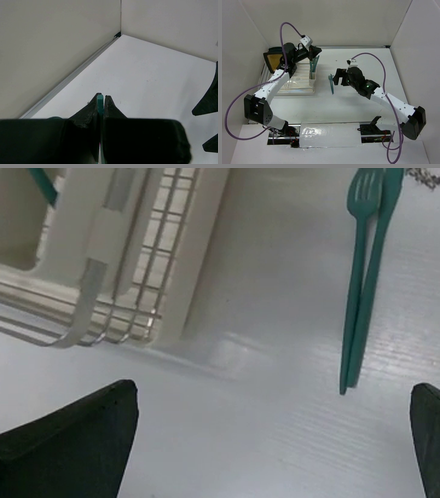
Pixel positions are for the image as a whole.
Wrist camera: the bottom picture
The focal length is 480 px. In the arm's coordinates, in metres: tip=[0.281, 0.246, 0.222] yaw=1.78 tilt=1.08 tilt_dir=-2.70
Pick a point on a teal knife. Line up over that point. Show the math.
Teal knife: at (379, 239)
Where the gripper would land: (401, 401)
Error right in the picture ≈ -0.012 m
Error up in the picture ≈ 0.119 m
Picture right, in the arm's axes = (cos(yaw), sin(yaw)) = (cos(1.78), sin(1.78)) = (-0.208, 0.978)
Picture up, in the arm's axes = (-sin(yaw), cos(yaw)) = (-0.978, -0.208)
Move = error right × picture right + error up × picture up = -0.012 × (-0.208, 0.978) + 0.119 × (-0.978, -0.208) = (-0.114, -0.036) m
New position = tip + move = (0.281, 0.246) + (-0.114, -0.036) = (0.167, 0.210) m
Distance to move = √((-0.114)² + (-0.036)²) = 0.120 m
Lined up before moving (within 0.02 m)? 0.120 ≥ 0.02, so no
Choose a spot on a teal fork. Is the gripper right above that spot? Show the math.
Teal fork: at (357, 276)
Where the gripper would land: (401, 401)
Error right in the picture ≈ -0.028 m
Error up in the picture ≈ 0.093 m
Picture right, in the arm's axes = (cos(yaw), sin(yaw)) = (cos(1.78), sin(1.78)) = (-0.208, 0.978)
Picture up, in the arm's axes = (-sin(yaw), cos(yaw)) = (-0.978, -0.208)
Move = error right × picture right + error up × picture up = -0.028 × (-0.208, 0.978) + 0.093 × (-0.978, -0.208) = (-0.085, -0.047) m
New position = tip + move = (0.281, 0.246) + (-0.085, -0.047) = (0.196, 0.199) m
Distance to move = √((-0.085)² + (-0.047)²) = 0.097 m
Lined up (within 0.02 m)? 0.097 ≥ 0.02, so no
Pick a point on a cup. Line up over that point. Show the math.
Cup: at (28, 203)
Where the gripper would land: (401, 401)
Error right in the picture ≈ -0.168 m
Error up in the picture ≈ 0.107 m
Picture right, in the arm's axes = (cos(yaw), sin(yaw)) = (cos(1.78), sin(1.78)) = (-0.208, 0.978)
Picture up, in the arm's axes = (-sin(yaw), cos(yaw)) = (-0.978, -0.208)
Move = error right × picture right + error up × picture up = -0.168 × (-0.208, 0.978) + 0.107 × (-0.978, -0.208) = (-0.070, -0.187) m
New position = tip + move = (0.281, 0.246) + (-0.070, -0.187) = (0.211, 0.059) m
Distance to move = √((-0.070)² + (-0.187)²) = 0.200 m
Lined up before moving (within 0.02 m)? 0.200 ≥ 0.02, so no
